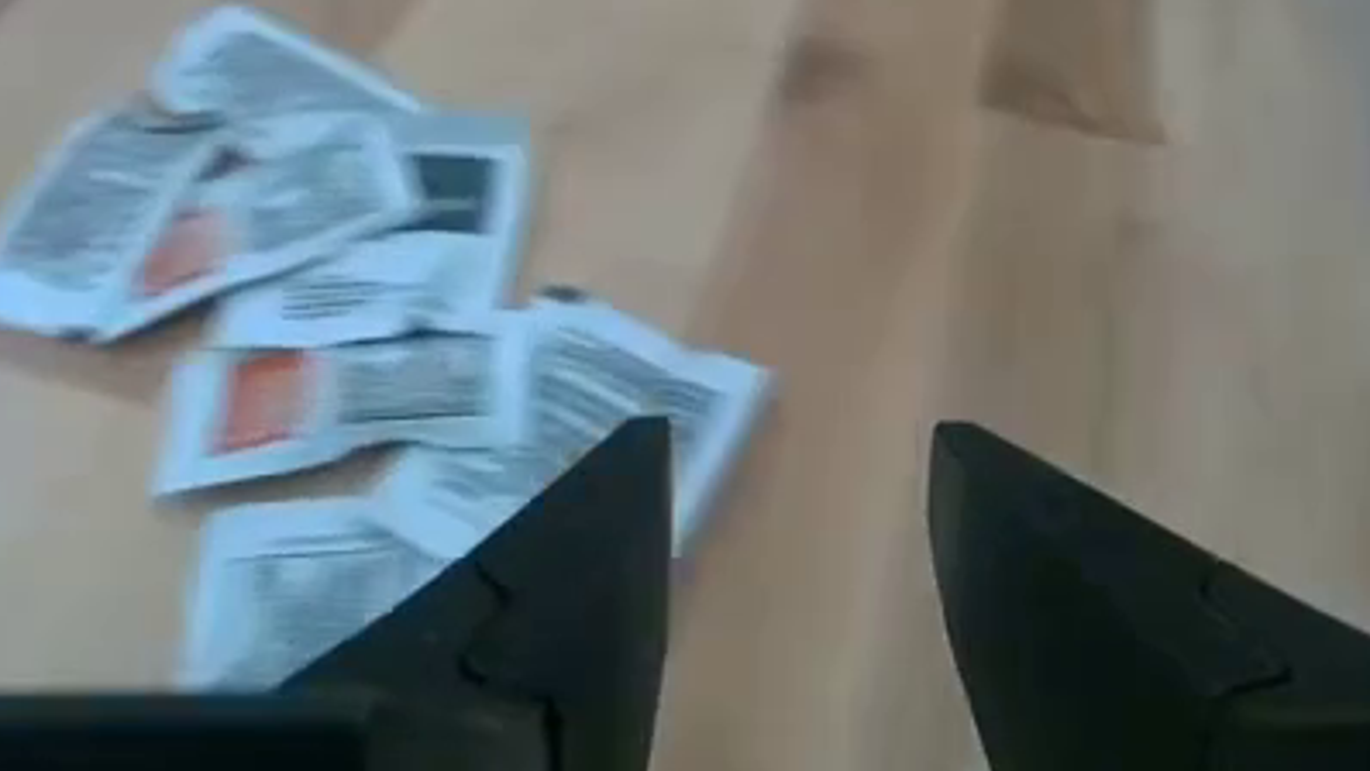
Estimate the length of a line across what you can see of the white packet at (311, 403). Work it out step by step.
Physical size ≈ 6.1 cm
Endpoints: (168, 424), (526, 373)
Apparent size = √((526 − 168)² + (424 − 373)²) = 362 px
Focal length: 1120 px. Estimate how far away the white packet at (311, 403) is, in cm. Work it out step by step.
Distance = focal length × physical size / apparent size = 1120 × 6.1 / 362 = 18.9 cm
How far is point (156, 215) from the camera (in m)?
0.21
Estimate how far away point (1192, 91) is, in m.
0.24
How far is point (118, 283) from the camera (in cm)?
20.7
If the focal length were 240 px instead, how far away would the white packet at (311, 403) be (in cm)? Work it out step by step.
Distance = focal length × physical size / apparent size = 240 × 6.1 / 362 = 4.0 cm
